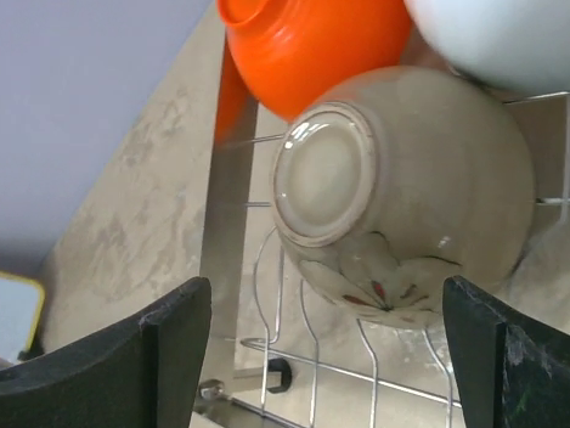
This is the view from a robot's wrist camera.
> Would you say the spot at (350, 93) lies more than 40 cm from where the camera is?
No.
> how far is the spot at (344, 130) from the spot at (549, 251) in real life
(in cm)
11.7 cm.
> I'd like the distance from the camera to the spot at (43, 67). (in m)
0.488 m.
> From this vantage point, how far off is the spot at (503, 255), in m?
0.164 m.
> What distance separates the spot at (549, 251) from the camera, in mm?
206 mm.
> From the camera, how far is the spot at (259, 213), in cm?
36.7 cm.
